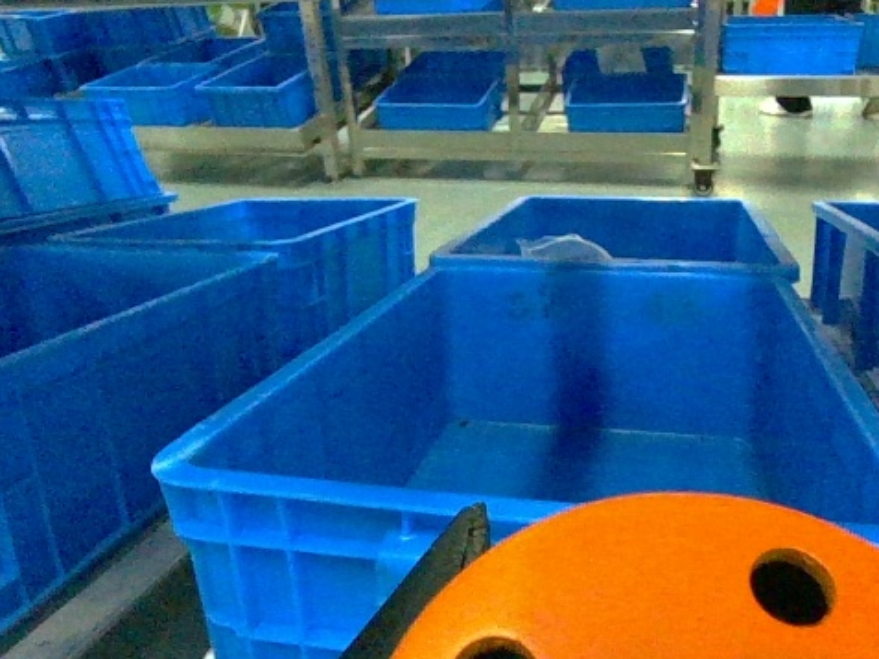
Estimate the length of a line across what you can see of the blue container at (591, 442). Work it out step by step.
Real size ≈ 36.1 cm
Edges: (192, 555), (849, 370)
Size in pixels = √((849 − 192)² + (555 − 370)²) = 683 px
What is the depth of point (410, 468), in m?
0.624
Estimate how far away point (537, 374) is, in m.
0.706
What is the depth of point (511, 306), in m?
0.688
